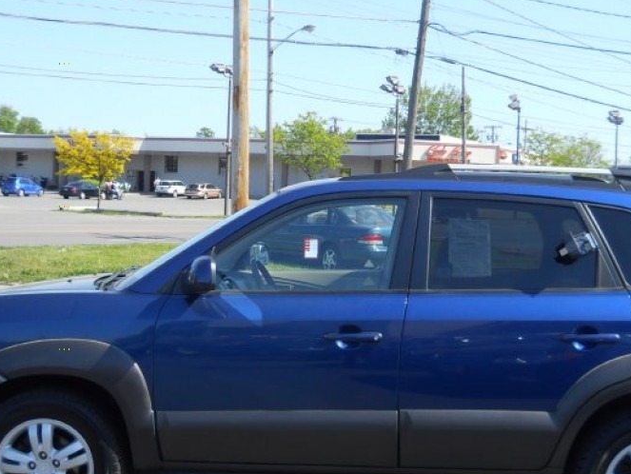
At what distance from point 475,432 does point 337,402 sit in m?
0.68

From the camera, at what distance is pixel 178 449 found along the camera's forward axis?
5.20 metres

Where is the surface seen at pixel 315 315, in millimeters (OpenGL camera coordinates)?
(0, -384, -5113)

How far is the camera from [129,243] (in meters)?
30.6

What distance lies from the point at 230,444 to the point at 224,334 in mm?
540

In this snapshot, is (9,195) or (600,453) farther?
(9,195)

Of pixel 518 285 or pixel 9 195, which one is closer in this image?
pixel 518 285

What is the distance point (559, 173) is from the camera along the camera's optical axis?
564 centimetres

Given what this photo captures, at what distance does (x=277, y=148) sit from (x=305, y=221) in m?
73.1

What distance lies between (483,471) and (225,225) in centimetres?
182

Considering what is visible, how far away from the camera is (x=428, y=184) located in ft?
17.7

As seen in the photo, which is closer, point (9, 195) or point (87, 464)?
point (87, 464)

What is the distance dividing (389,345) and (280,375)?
55 cm

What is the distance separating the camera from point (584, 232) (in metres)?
5.23

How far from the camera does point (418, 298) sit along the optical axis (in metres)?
5.14

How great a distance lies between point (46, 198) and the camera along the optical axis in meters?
79.6

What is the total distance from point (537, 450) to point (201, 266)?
6.12 feet

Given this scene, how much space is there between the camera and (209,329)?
5.14 meters

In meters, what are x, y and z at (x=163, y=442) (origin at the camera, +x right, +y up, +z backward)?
(-0.75, -1.01, -5.19)

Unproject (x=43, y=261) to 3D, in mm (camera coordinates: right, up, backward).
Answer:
(-5712, -510, -22160)

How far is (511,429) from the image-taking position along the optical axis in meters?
5.01
